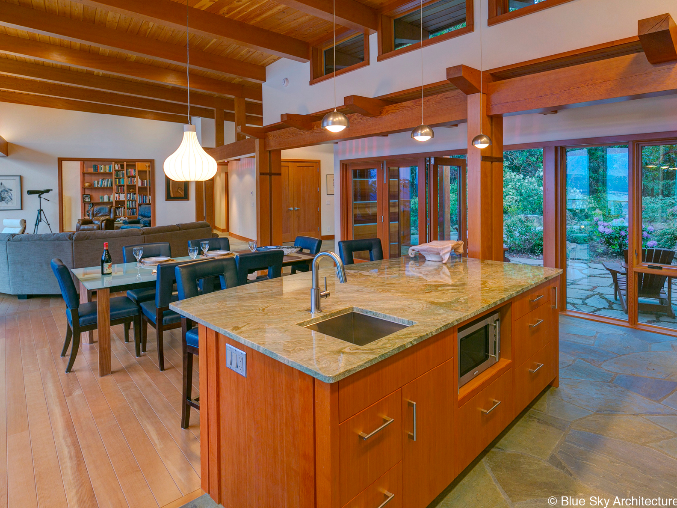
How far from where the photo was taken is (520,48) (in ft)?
12.3

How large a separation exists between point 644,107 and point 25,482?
18.2 ft

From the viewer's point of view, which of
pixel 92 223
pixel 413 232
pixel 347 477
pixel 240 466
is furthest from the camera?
pixel 92 223

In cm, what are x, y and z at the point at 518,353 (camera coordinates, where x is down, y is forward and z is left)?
(58, 249, -105)

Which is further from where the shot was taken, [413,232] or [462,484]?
[413,232]

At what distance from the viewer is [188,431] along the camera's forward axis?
8.45 feet

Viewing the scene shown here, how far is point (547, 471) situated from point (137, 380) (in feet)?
9.26

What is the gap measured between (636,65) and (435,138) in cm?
328

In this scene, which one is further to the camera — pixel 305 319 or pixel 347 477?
pixel 305 319

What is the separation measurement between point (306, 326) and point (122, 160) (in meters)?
9.93

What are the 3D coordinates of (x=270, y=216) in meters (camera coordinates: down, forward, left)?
(-0.61, 6.93, 1.10)

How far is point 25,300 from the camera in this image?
5.79 metres

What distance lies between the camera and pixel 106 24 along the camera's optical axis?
4921 millimetres

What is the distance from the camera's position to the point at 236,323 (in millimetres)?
1796

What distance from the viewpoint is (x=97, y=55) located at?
6.14 metres

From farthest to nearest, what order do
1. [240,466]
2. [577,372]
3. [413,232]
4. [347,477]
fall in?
[413,232], [577,372], [240,466], [347,477]

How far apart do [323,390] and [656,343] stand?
13.3ft

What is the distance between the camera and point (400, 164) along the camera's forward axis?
6875mm

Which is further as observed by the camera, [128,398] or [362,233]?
[362,233]

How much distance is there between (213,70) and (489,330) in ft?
17.5

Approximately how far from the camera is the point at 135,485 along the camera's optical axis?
209cm

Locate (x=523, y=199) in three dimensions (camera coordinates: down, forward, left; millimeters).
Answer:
(-690, 5448, -2347)

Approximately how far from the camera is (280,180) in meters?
6.80
